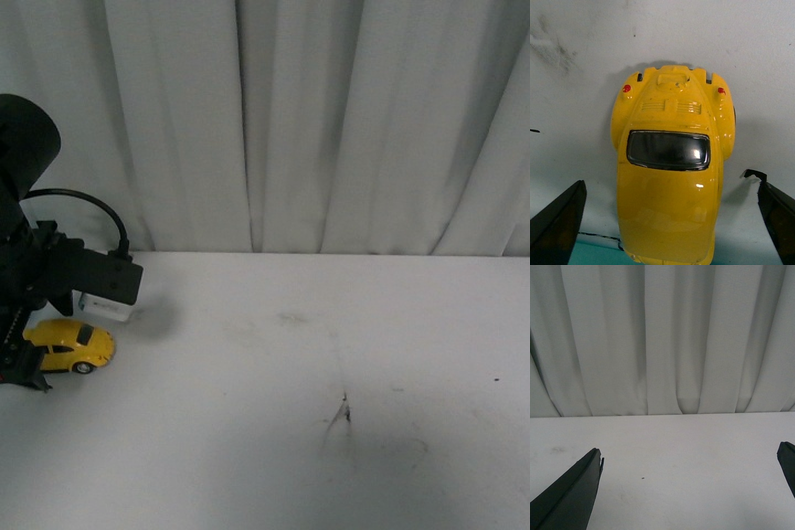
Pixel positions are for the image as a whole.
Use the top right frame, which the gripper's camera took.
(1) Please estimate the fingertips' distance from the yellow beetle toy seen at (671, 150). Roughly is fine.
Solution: 36 millimetres
